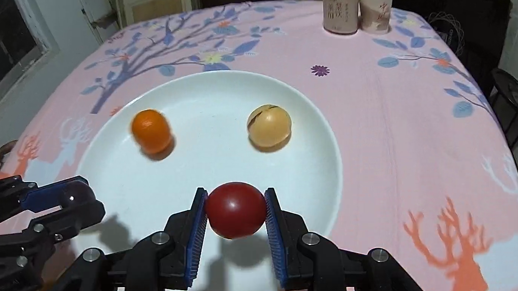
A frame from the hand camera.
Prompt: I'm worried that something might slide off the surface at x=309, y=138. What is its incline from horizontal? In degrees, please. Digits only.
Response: 46

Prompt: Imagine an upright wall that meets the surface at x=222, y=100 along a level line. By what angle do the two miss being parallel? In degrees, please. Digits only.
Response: 62

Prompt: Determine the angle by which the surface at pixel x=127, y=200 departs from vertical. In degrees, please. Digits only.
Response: 86

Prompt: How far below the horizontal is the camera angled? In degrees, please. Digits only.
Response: 52

